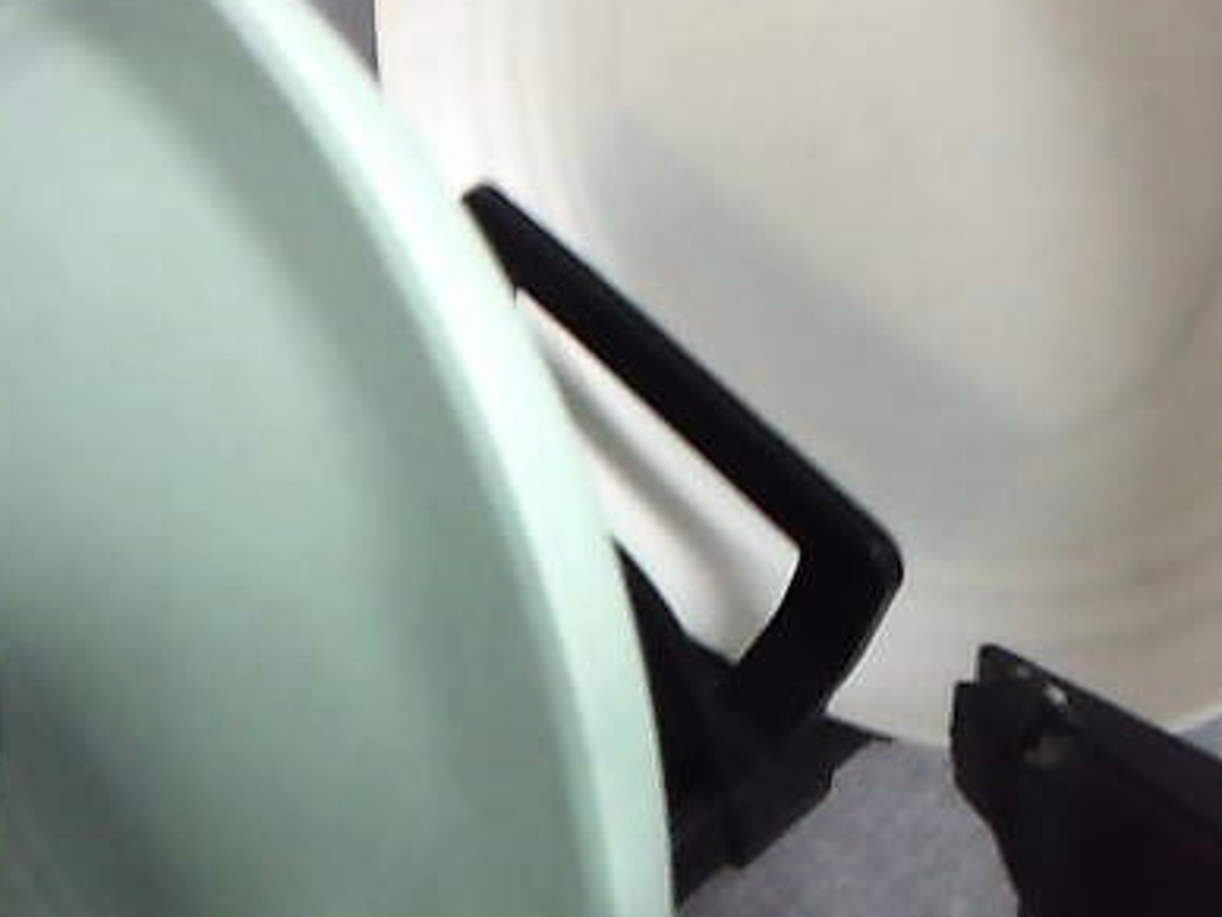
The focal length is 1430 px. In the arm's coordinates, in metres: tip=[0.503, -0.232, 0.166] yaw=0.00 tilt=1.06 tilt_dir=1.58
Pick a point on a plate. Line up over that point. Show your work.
Plate: at (149, 568)
Spot straight below the gripper: (485, 700)
Offset right in the picture ≈ -0.046 m
Offset up in the picture ≈ 0.044 m
Picture right, in the arm's axes = (cos(yaw), sin(yaw)) = (cos(0.00), sin(0.00)) = (1.000, 0.000)
Picture up, in the arm's axes = (-sin(yaw), cos(yaw)) = (0.000, 1.000)
Move = offset right × picture right + offset up × picture up = -0.046 × (1.000, 0.000) + 0.044 × (0.000, 1.000) = (-0.046, 0.044) m
Goal = tip + move = (0.503, -0.232) + (-0.046, 0.044) = (0.457, -0.188) m
Length of the move = √((-0.046)² + 0.044²) = 0.064 m
Already lined up (within 0.02 m)? 0.064 ≥ 0.02, so no
